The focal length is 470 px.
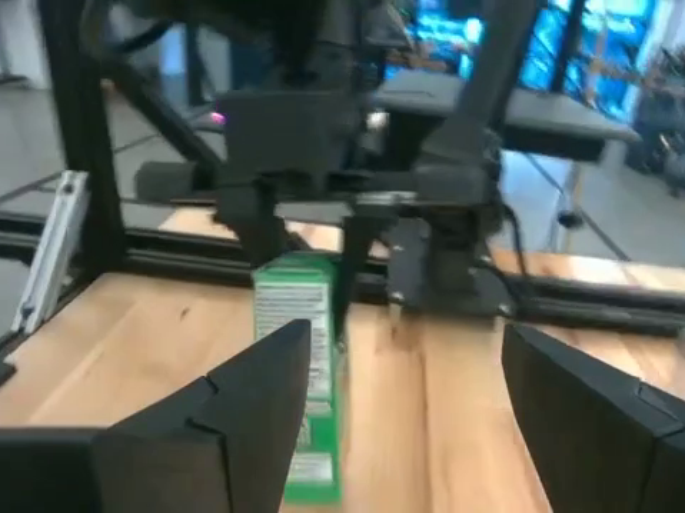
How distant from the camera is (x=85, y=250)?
48.5 centimetres

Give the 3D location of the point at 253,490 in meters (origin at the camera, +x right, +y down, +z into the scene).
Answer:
(-0.013, 0.036, 0.072)

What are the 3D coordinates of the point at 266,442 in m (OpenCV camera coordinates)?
(-0.012, 0.030, 0.077)

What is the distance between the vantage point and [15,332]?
0.407m

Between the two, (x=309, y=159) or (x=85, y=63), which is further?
(x=85, y=63)

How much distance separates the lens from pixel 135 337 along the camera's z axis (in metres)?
0.413

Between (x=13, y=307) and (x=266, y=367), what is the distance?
460 mm

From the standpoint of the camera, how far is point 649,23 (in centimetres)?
426.4

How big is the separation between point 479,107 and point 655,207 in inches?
155.34

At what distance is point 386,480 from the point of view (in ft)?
0.982

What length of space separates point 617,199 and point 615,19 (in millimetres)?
2083

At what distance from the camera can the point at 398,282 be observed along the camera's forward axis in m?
0.480

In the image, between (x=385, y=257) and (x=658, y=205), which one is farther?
(x=658, y=205)

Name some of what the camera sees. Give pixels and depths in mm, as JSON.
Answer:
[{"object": "box", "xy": [322, 327], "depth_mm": 236}]

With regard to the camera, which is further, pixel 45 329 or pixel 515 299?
pixel 515 299

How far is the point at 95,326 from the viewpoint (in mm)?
424

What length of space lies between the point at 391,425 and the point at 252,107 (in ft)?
0.815

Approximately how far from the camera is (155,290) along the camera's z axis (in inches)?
18.95
